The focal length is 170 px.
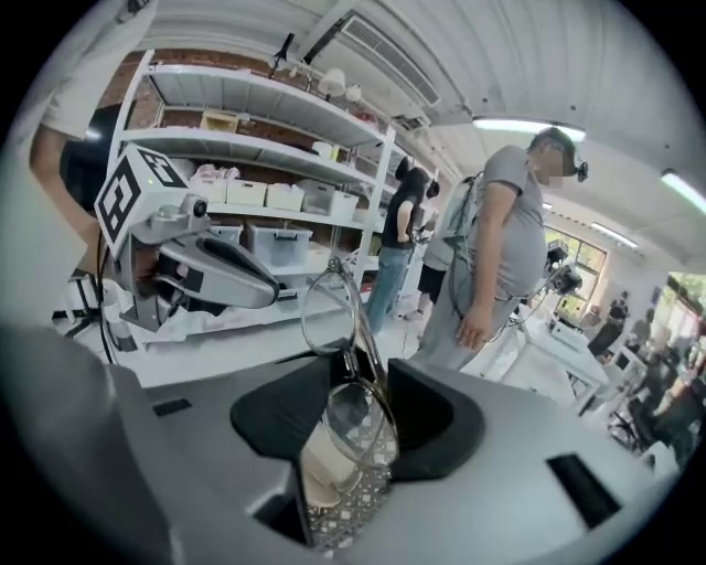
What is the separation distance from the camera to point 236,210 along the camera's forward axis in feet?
2.744

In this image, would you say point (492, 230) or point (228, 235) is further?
point (228, 235)

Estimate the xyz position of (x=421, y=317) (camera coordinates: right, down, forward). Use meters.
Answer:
(0.835, 0.511, 2.059)

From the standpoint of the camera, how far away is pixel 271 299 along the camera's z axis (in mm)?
129

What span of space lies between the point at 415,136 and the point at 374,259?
1.968m

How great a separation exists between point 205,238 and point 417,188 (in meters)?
1.342

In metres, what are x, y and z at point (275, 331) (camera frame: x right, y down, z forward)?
(-0.734, 0.473, 1.339)

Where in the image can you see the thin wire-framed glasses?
(357,432)

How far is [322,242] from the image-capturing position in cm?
200.0

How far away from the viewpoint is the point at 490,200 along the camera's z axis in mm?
443

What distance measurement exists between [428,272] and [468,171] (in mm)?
3271

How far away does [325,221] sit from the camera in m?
1.254

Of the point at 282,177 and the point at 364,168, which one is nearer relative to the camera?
the point at 282,177

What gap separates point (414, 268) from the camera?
8.216 ft

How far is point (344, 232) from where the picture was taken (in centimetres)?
214.1

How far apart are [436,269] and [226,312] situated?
1876 millimetres

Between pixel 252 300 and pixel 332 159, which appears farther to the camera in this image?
pixel 332 159

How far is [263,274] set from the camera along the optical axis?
0.426 ft
